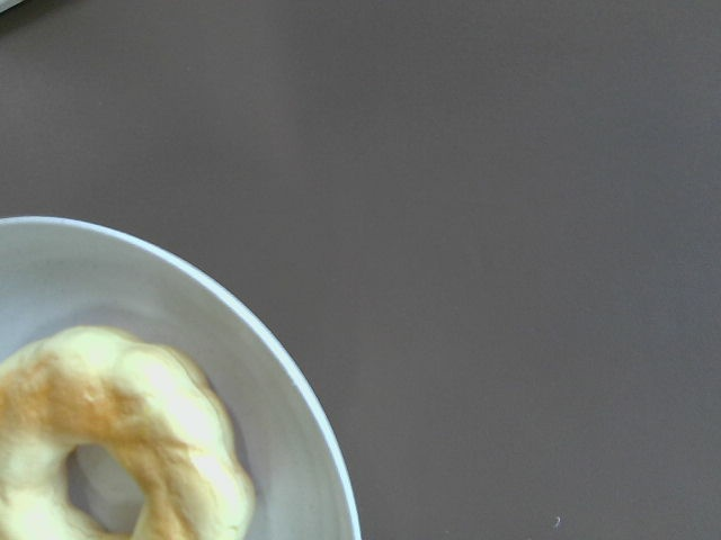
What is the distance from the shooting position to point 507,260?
0.252 m

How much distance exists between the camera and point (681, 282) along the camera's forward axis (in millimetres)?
230

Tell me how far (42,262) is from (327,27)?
185 millimetres

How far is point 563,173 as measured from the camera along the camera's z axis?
0.799ft

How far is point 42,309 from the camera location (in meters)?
0.188

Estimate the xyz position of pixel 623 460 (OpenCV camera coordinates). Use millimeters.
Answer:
(120, 89, 239)

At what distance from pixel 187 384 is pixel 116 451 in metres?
0.030

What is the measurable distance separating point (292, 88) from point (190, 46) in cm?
7.2

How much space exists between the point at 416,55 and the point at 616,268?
14.2cm

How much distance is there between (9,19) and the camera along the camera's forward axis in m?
0.349

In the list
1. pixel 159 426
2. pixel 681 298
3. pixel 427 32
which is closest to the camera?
pixel 159 426

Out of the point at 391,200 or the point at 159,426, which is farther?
the point at 391,200

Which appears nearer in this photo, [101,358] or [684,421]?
[101,358]

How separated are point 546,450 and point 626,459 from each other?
0.035m

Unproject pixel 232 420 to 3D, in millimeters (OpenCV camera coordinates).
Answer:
(-44, 52, 179)

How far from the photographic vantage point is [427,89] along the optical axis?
26.2cm

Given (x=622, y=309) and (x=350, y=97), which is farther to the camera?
(x=350, y=97)

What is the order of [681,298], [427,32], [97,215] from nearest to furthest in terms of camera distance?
[681,298], [427,32], [97,215]

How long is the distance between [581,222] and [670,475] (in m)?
0.120

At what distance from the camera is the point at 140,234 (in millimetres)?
320

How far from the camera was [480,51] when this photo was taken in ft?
0.832

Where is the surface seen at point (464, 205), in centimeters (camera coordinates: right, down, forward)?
(5.1, -3.1, 25.8)

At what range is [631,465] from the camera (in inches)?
9.36
